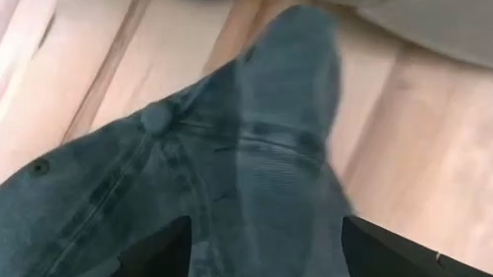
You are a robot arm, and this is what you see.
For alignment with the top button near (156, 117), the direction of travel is left.
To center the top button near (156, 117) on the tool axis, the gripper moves 53 mm to the left and 28 mm up.
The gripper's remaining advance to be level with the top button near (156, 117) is 67 mm.
